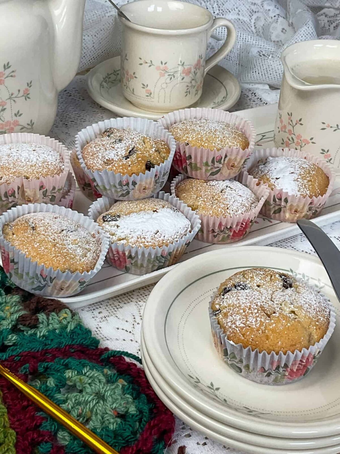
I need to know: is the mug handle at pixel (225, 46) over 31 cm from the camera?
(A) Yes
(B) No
(A) Yes
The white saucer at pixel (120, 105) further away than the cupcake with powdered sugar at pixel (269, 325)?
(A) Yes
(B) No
(A) Yes
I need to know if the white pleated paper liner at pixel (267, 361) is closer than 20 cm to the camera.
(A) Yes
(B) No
(B) No
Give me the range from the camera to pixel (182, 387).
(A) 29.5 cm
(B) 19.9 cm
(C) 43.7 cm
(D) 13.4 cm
(C) 43.7 cm
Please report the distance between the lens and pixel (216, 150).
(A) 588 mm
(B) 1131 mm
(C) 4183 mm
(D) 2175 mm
(A) 588 mm
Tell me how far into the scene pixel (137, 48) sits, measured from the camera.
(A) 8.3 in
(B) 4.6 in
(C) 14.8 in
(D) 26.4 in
(D) 26.4 in
